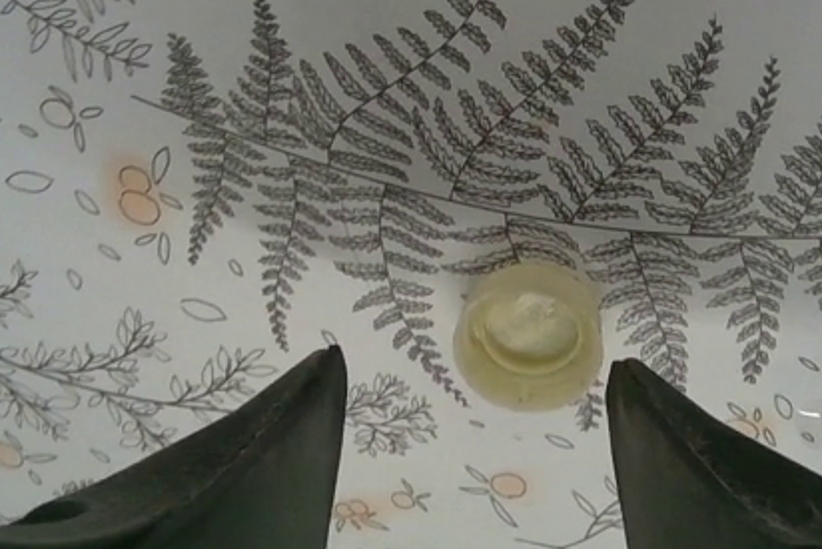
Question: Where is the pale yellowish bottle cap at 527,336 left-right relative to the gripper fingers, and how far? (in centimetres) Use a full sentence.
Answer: To be in line with the pale yellowish bottle cap at 527,336, the fingertips should slide 1 cm to the right.

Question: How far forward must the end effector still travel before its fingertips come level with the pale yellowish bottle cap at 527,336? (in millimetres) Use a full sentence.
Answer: Measured along the approach axis, the fingertips are short of the pale yellowish bottle cap at 527,336 by 17 mm.

